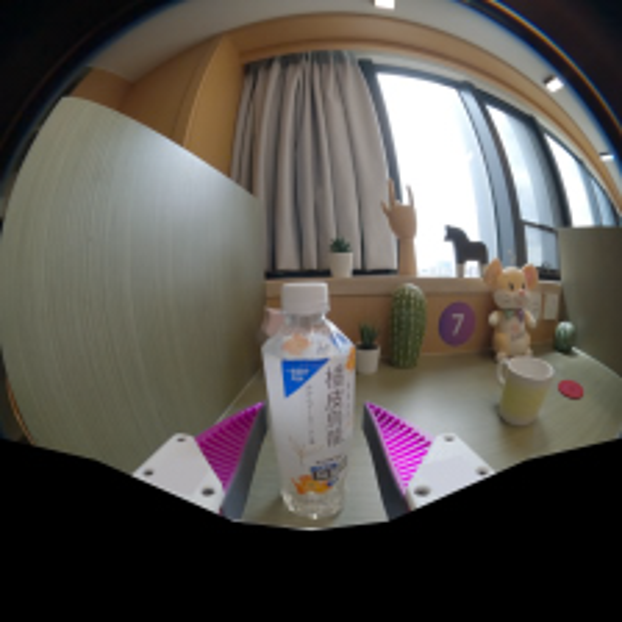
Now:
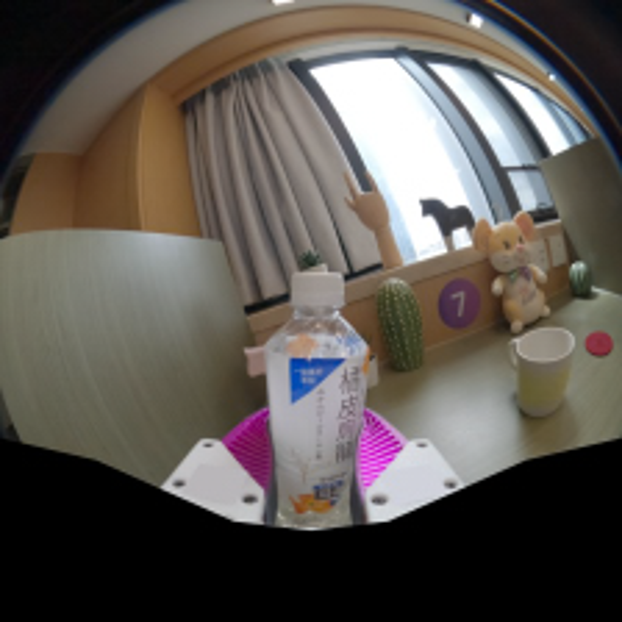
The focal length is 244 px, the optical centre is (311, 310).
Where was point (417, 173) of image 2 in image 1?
[443, 200]
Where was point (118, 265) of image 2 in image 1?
[184, 186]
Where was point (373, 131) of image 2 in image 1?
[415, 150]
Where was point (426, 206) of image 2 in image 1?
[450, 233]
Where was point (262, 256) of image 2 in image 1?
[286, 230]
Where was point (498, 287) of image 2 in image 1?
[494, 319]
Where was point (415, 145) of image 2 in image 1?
[449, 174]
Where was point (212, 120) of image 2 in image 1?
[272, 89]
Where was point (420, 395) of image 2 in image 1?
[414, 389]
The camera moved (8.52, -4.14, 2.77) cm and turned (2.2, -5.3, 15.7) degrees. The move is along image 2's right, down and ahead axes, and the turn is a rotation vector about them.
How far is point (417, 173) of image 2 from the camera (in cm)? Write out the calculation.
Same point in image 1: (443, 200)
Lens distortion: too large to triangulate
Depth by eye ≈ 99.9 cm
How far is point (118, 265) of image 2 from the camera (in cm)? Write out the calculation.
Same point in image 1: (184, 186)
Lens distortion: too large to triangulate
Depth by eye ≈ 24.3 cm
